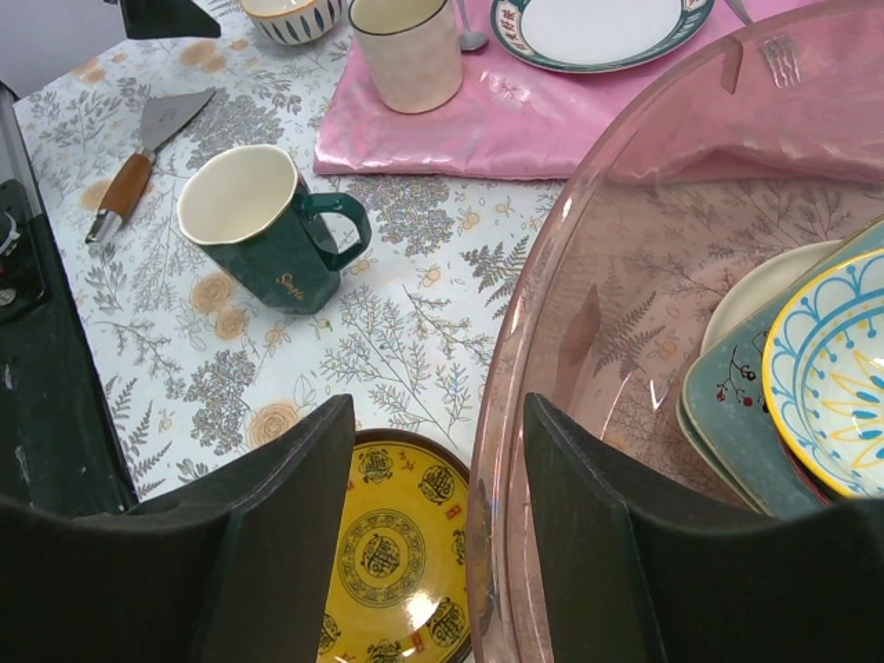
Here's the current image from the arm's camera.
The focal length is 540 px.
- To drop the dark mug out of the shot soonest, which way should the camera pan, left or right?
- Right
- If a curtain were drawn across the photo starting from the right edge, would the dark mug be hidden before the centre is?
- No
